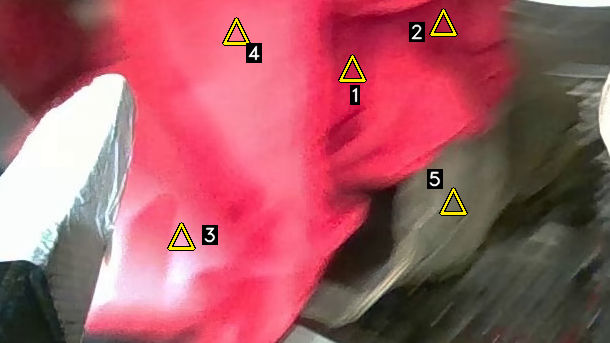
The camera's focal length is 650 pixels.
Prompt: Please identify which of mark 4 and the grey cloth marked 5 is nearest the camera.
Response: mark 4

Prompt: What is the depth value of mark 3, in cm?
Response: 24.6

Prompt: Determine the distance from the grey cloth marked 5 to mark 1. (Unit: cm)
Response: 9.9

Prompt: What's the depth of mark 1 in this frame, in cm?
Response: 26.4

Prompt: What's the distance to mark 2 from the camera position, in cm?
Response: 29.5

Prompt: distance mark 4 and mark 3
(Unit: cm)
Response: 8.0

